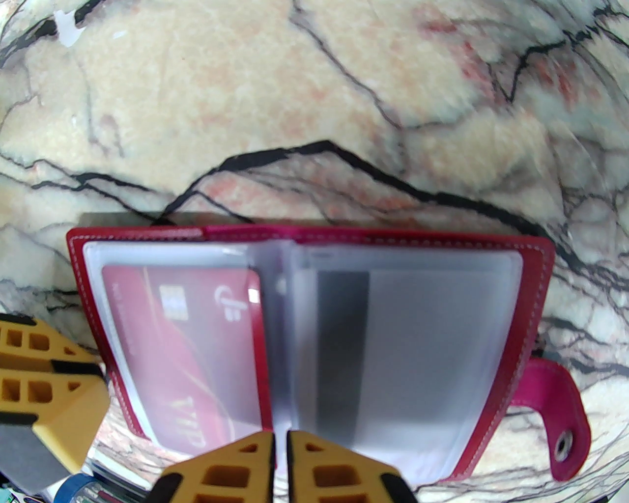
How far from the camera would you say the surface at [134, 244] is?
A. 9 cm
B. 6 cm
A. 9 cm
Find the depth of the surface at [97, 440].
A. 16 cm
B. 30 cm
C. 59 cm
A. 16 cm
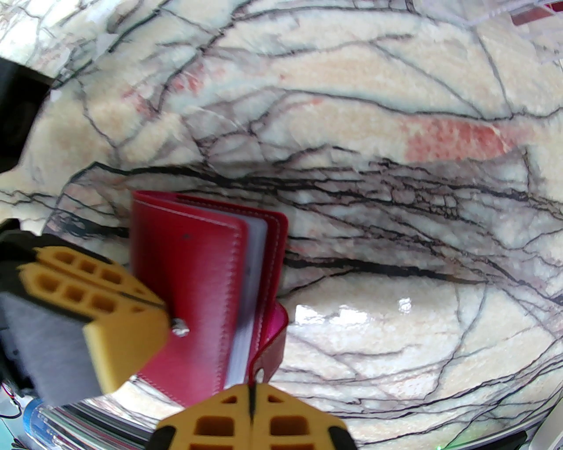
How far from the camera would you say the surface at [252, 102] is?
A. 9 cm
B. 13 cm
B. 13 cm
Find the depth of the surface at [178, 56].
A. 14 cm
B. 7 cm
A. 14 cm
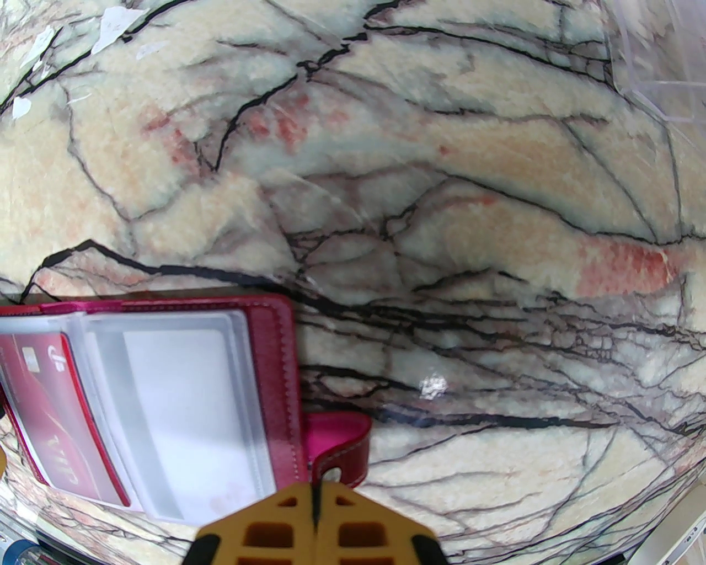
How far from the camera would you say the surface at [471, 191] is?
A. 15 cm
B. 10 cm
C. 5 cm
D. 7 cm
B. 10 cm
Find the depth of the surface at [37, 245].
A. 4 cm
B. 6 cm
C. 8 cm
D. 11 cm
D. 11 cm
